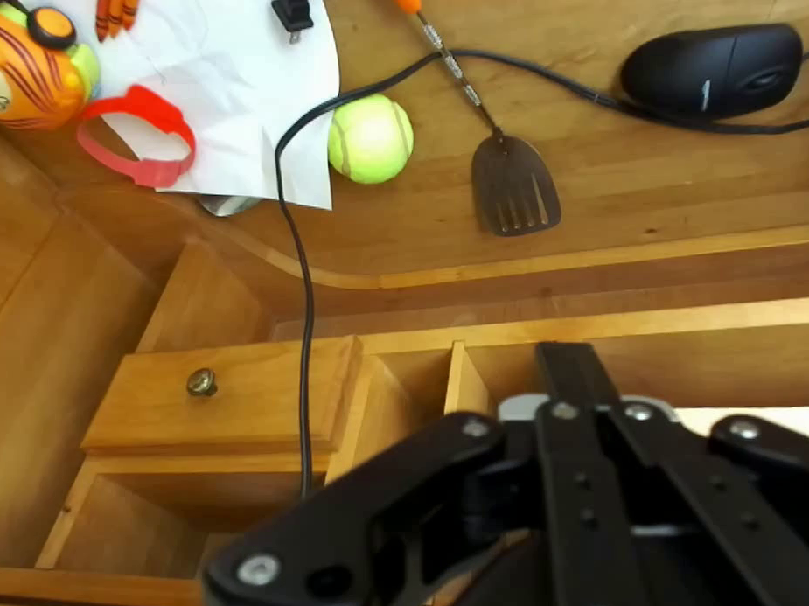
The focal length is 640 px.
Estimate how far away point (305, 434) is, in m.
0.313
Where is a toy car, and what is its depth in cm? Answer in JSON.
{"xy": [3, 49], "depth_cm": 42.3}
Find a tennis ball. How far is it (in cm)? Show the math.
Position in the image: (372, 129)
Edge pixels: (370, 96), (370, 183)
Apparent span = 183 - 96 = 87 px
Actual span ≈ 5.8 cm
Depth = focal length * actual span / apparent span = 640 * 5.8 / 87 = 42.7 cm
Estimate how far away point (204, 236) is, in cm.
60.8
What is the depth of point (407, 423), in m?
0.496
